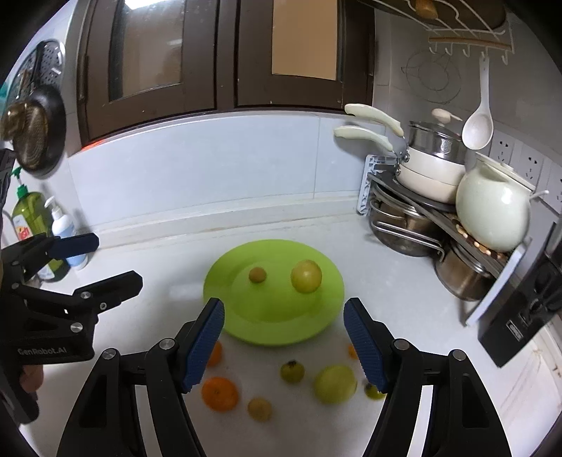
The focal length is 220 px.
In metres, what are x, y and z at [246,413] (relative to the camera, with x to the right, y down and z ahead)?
(-0.044, 0.199, 0.189)

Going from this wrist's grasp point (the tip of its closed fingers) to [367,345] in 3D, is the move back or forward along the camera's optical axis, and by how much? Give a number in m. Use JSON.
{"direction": "back", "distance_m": 0.051}

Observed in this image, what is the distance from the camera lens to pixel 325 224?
52.4 centimetres

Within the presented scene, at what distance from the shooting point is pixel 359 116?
370 mm

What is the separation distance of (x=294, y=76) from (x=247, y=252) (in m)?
0.420

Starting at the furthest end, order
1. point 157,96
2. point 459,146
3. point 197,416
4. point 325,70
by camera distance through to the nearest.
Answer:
point 325,70
point 157,96
point 459,146
point 197,416

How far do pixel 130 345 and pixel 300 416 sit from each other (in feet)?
0.853

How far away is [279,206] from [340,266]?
0.663 ft

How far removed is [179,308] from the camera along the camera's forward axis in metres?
0.309

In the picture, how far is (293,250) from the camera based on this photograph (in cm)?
41.1

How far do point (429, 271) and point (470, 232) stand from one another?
15.4 cm

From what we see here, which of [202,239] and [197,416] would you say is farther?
[202,239]

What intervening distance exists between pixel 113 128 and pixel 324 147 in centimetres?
51.3

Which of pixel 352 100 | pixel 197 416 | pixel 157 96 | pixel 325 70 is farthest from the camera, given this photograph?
pixel 352 100

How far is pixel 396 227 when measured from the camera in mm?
388

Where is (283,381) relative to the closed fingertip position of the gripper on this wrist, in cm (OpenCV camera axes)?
(-0.3, 13.6, 9.8)

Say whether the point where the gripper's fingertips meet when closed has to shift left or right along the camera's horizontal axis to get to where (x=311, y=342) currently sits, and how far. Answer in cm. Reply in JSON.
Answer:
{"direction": "right", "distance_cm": 3.5}

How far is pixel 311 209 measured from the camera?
1.742 ft

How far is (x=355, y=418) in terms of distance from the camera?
0.181m

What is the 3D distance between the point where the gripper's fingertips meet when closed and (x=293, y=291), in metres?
0.218

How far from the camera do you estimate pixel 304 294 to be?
338 millimetres

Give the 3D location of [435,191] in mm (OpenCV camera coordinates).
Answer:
(293, -97, 337)

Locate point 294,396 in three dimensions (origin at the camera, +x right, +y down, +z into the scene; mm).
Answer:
(12, 185, 211)

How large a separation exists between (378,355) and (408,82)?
587 millimetres

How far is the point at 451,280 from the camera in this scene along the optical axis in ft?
1.080

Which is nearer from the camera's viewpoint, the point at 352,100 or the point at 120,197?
the point at 120,197

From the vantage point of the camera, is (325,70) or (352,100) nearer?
(325,70)
